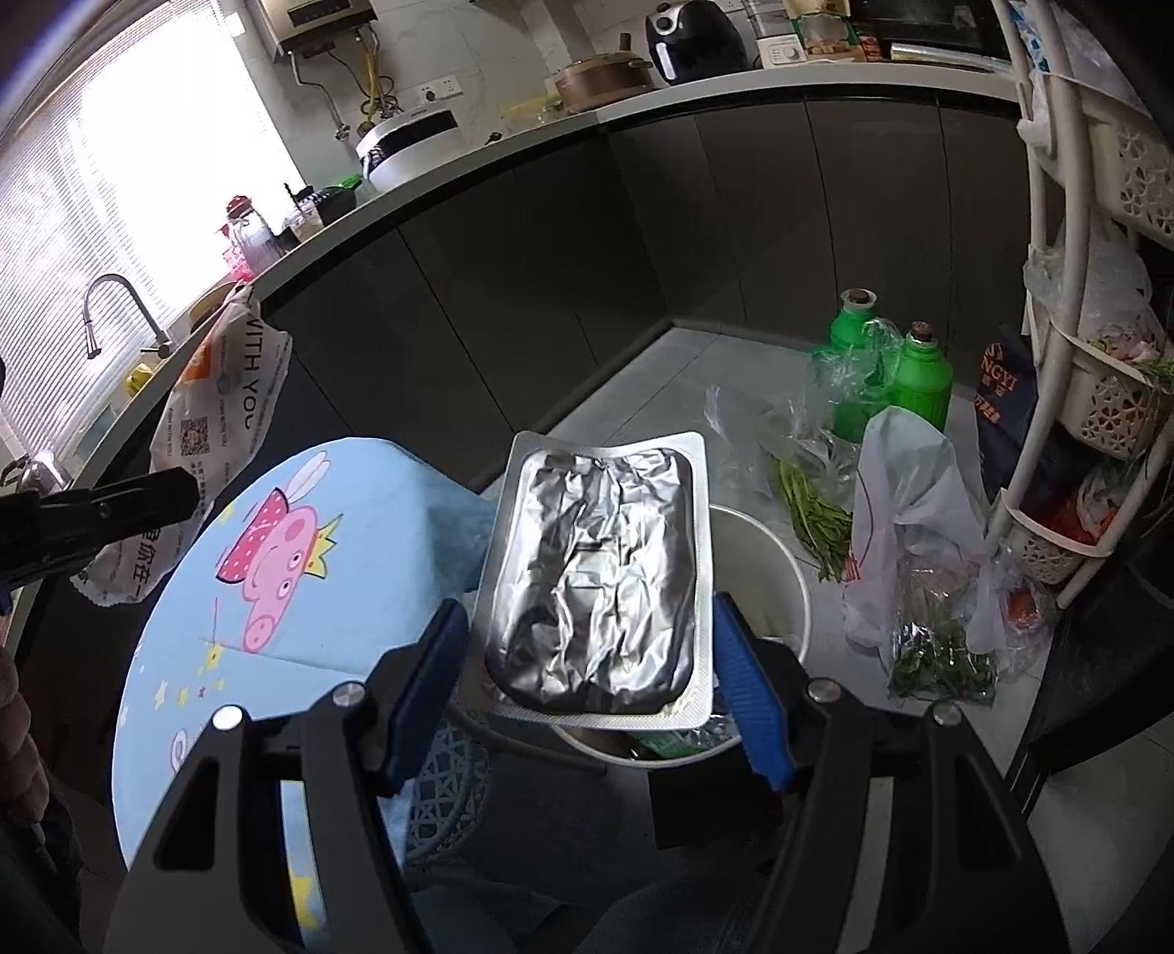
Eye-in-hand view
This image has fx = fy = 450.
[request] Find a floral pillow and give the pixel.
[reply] This photo doesn't show any floral pillow.
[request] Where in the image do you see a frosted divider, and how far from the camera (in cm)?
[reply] I can't see the frosted divider here.
